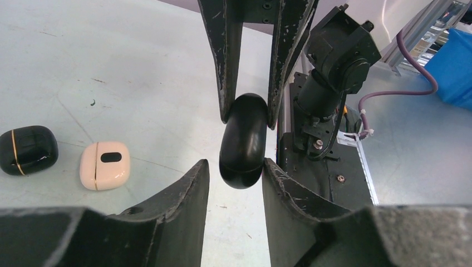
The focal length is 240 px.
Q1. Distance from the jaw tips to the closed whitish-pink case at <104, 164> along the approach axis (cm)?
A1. 4.3

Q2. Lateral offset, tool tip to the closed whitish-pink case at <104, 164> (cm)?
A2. 12.7 left

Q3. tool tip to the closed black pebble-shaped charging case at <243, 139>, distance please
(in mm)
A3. 27

